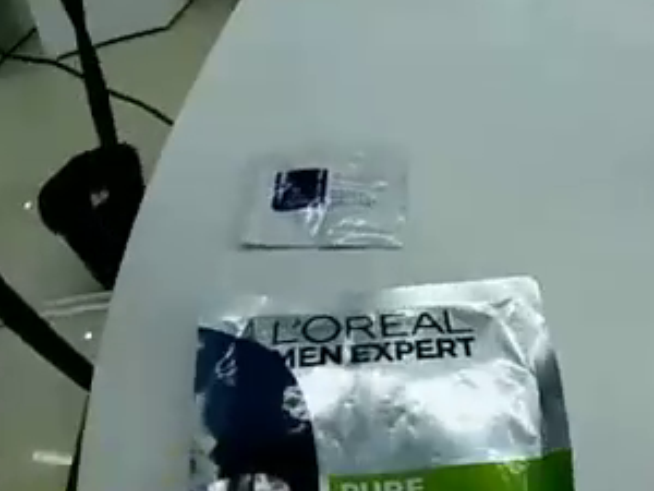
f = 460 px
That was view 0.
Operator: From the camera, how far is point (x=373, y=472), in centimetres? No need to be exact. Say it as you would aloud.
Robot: eleven centimetres
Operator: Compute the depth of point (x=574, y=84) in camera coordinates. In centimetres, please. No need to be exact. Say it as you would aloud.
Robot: twenty-three centimetres
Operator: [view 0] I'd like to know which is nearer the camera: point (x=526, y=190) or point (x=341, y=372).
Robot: point (x=341, y=372)
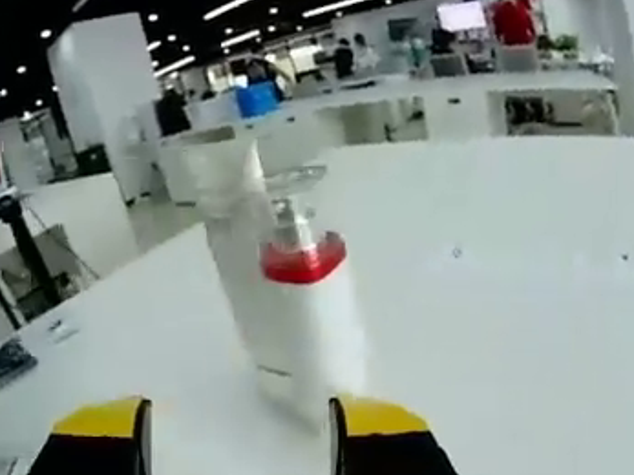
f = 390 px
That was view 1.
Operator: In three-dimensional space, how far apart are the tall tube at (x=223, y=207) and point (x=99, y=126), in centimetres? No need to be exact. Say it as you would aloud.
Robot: four hundred sixty-one centimetres
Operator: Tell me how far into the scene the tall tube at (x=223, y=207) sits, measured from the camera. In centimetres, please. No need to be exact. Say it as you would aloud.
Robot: twenty-one centimetres
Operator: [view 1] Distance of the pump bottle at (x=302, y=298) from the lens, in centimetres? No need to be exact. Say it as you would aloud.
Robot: nineteen centimetres
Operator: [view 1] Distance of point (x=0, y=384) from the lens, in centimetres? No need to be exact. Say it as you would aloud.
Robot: thirty centimetres
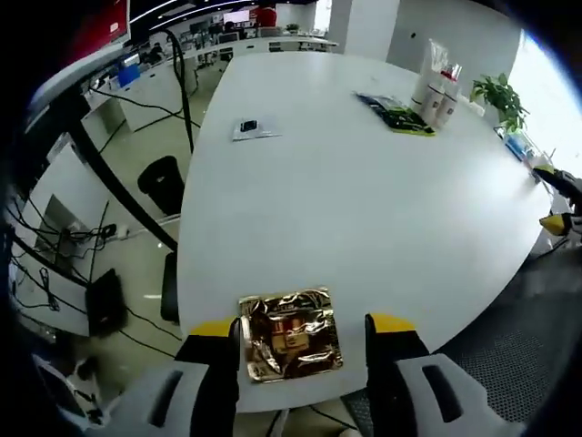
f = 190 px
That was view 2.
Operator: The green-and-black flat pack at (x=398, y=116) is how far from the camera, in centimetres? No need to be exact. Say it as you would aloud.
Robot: twenty-six centimetres
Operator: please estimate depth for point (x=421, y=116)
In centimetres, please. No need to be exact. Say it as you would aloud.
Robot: twenty-seven centimetres
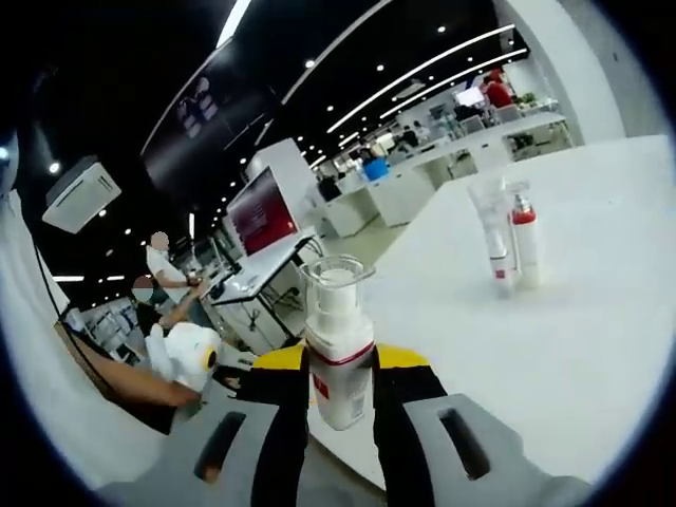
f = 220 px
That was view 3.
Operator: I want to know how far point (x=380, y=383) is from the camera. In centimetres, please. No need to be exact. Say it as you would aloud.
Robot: seven centimetres
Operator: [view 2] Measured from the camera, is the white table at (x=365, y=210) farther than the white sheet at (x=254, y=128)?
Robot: no
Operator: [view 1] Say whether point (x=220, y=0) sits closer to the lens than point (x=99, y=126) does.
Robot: no
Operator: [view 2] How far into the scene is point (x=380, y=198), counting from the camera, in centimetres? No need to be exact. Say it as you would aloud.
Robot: sixteen centimetres
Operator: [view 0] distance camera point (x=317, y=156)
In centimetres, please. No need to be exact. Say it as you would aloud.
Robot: nineteen centimetres
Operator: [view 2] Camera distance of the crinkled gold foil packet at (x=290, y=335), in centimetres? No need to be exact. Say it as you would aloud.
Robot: ten centimetres
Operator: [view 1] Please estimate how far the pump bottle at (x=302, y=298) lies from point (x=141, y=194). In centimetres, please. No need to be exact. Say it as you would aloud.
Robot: four hundred sixty-six centimetres
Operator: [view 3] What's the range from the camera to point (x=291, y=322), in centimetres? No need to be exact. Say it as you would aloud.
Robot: two hundred sixteen centimetres
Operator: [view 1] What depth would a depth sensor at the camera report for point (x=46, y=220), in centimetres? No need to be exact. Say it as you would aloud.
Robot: one hundred sixty-three centimetres
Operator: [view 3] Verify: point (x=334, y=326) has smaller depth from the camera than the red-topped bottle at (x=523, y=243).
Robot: yes
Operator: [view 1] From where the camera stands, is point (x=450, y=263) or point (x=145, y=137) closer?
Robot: point (x=450, y=263)
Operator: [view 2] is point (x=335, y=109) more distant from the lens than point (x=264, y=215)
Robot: yes
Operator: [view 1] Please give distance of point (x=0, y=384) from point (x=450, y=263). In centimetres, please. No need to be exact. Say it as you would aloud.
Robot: fifty-two centimetres
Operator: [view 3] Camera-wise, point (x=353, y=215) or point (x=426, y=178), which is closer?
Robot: point (x=426, y=178)
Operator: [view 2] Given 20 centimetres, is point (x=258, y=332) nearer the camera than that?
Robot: yes
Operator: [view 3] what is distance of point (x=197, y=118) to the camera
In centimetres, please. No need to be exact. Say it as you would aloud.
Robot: fifty-one centimetres
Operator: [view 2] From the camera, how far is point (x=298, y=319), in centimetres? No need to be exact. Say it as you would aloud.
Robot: eleven centimetres
